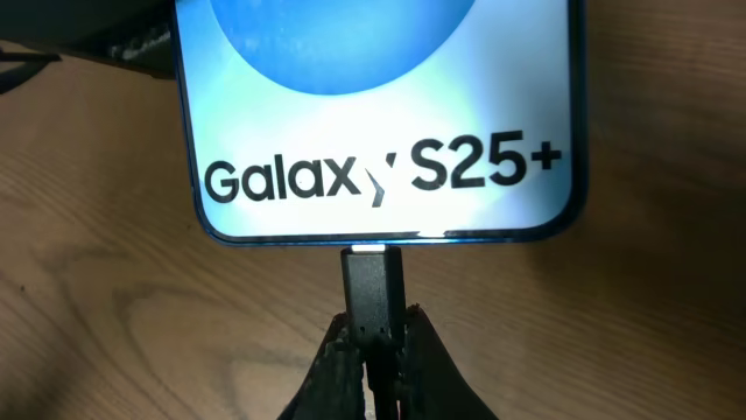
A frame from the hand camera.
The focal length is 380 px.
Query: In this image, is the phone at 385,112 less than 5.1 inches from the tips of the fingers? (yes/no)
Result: Yes.
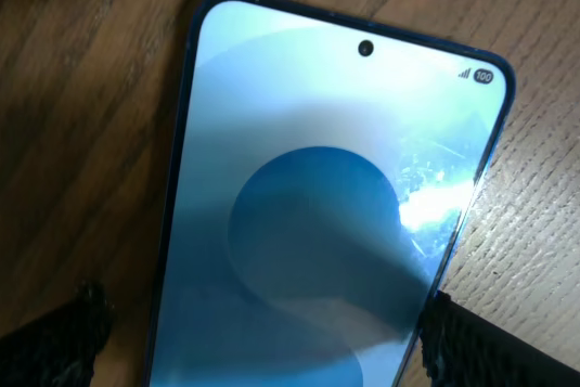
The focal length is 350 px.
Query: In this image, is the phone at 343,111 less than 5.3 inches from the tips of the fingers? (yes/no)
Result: Yes.
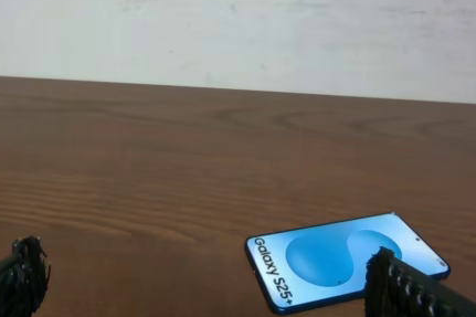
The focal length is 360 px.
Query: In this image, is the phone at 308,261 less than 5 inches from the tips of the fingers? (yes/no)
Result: No.
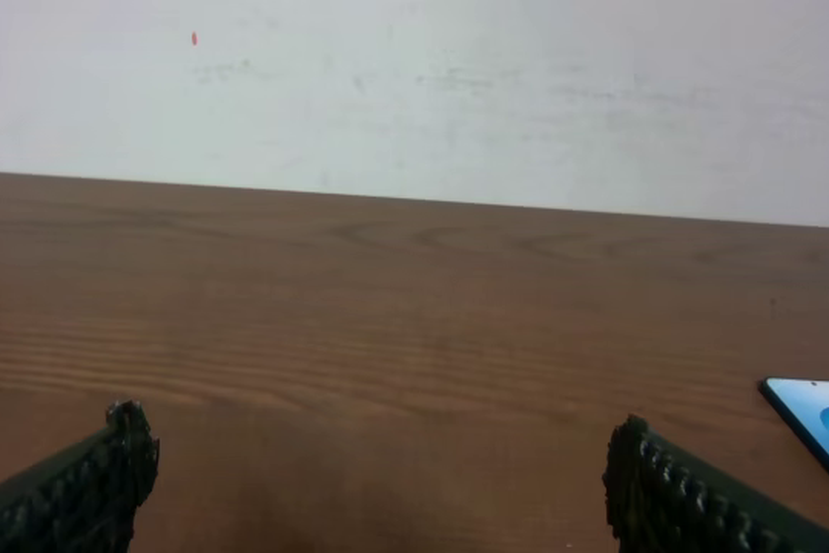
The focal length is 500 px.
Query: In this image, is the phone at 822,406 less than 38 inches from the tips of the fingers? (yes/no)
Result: Yes.
